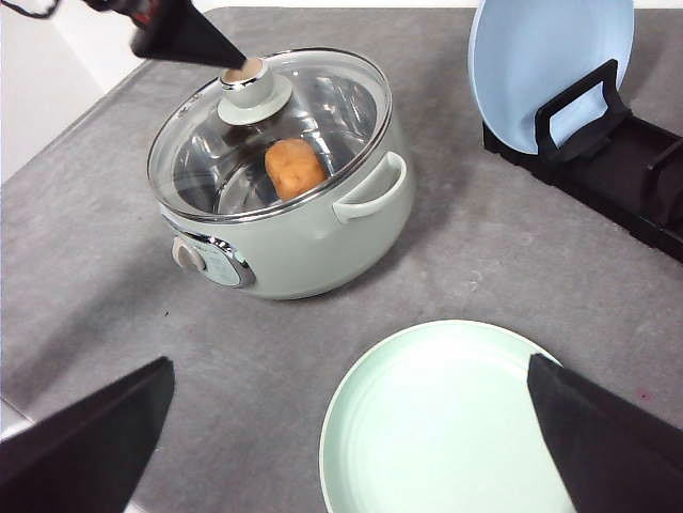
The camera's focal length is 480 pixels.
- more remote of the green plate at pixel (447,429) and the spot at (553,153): spot at (553,153)
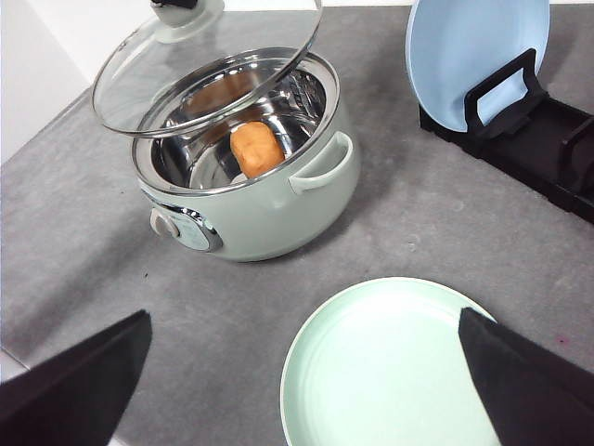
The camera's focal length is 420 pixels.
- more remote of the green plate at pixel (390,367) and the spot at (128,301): spot at (128,301)
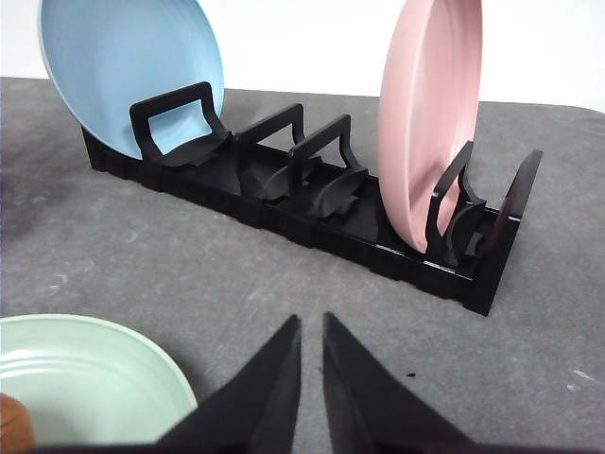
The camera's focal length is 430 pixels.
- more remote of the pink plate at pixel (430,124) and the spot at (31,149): spot at (31,149)
